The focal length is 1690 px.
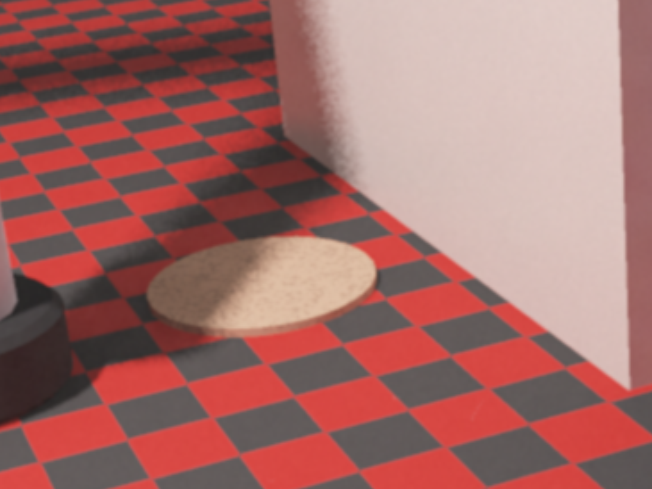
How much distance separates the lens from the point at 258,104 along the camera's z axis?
1038 mm

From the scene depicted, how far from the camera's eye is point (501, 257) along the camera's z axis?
2.387ft

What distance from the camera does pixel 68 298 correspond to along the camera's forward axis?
2.555 ft

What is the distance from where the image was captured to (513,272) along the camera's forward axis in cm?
71.9

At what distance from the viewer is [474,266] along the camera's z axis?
0.76m

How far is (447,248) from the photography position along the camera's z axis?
0.78 meters

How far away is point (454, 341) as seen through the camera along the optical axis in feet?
2.29

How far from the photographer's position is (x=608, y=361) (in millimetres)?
654
